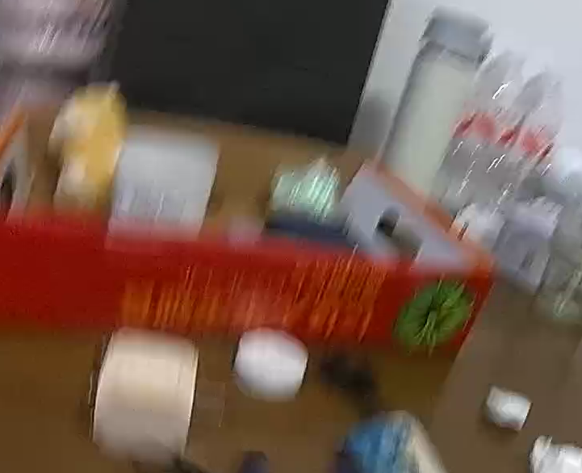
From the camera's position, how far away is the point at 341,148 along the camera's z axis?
62.3 cm

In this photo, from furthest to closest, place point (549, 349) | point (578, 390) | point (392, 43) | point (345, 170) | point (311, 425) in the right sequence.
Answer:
1. point (392, 43)
2. point (345, 170)
3. point (549, 349)
4. point (578, 390)
5. point (311, 425)

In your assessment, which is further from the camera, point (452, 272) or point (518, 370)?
point (518, 370)

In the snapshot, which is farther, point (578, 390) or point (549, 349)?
point (549, 349)

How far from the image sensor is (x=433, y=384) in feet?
1.216

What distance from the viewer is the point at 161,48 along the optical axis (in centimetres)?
55.7

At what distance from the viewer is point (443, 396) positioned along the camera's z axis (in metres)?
0.361

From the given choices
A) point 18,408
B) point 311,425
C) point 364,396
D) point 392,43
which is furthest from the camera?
point 392,43

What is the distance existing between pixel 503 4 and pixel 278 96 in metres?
0.339

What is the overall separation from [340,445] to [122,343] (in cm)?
12.0

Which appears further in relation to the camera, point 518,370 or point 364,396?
point 518,370

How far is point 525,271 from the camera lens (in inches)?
23.56

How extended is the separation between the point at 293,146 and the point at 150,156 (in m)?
0.183

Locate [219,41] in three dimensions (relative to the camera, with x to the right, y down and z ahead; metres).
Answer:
(-0.069, -0.191, 0.565)

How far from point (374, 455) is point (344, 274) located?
0.374 feet

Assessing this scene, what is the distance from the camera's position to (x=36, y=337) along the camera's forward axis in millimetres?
308

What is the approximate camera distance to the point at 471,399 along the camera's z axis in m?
0.364

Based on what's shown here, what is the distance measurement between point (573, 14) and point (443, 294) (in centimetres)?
55.9

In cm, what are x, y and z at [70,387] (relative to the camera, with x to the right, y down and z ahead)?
(-11.1, 7.3, 28.0)

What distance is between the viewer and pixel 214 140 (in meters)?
0.521

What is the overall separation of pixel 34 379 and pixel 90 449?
2.15 inches

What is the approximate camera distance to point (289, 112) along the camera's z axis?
602 millimetres

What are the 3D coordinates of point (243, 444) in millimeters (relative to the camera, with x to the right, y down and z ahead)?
(-23, 99, 277)
